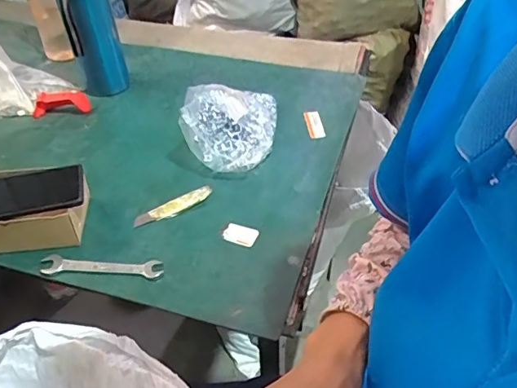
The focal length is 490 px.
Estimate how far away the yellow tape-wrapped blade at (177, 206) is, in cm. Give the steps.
Edge pixels: (134, 227), (211, 189)
Actual span ~ 12.1 cm
Span in pixels = sqrt((211 - 134)**2 + (227 - 189)**2) = 86 px
Distance from the camera = focal length * actual span / span in pixels = 490 * 12.1 / 86 = 68.9 cm
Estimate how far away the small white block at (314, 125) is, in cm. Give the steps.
Edge pixels: (310, 111), (319, 138)
Actual span ~ 4.9 cm
Span in pixels = sqrt((319 - 310)**2 + (138 - 111)**2) = 28 px
Distance from the camera = focal length * actual span / span in pixels = 490 * 4.9 / 28 = 85.8 cm
